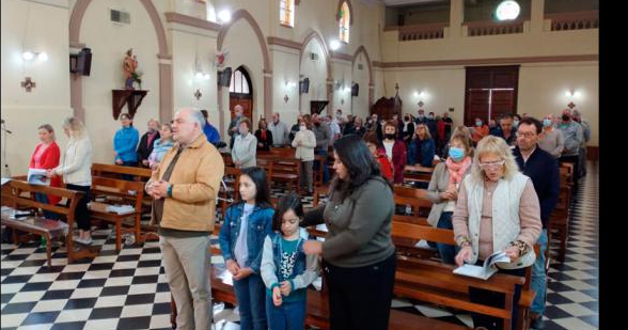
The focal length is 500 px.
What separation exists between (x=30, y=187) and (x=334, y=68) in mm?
12769

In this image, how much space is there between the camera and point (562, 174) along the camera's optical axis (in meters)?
7.52

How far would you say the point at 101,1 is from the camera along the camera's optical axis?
30.1 feet

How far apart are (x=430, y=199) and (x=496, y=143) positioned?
4.90ft

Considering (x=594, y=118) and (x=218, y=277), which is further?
(x=594, y=118)

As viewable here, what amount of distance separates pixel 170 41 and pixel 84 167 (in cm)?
529

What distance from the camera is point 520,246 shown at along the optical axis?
2.94 meters

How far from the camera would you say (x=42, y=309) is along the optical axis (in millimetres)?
4355

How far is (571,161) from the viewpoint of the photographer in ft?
34.5

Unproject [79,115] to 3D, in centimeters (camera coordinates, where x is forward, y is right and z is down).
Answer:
(885, -425, -89)

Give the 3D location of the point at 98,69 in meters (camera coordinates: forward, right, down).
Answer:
(9.22, -4.07, -1.80)

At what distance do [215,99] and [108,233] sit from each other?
557 centimetres

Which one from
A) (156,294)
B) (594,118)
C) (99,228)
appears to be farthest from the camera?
(594,118)

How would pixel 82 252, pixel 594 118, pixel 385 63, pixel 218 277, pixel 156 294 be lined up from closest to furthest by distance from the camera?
1. pixel 218 277
2. pixel 156 294
3. pixel 82 252
4. pixel 594 118
5. pixel 385 63

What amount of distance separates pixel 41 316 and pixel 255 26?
10404 millimetres

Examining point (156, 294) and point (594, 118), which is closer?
point (156, 294)

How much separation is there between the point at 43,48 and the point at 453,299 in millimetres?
7668

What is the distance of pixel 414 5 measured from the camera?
2211 centimetres

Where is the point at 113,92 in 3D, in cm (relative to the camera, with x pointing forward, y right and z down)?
(953, -390, -141)

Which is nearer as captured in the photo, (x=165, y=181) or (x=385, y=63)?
(x=165, y=181)

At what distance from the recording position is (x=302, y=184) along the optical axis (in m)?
9.73

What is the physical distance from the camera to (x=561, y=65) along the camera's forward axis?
732 inches

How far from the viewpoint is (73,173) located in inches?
235
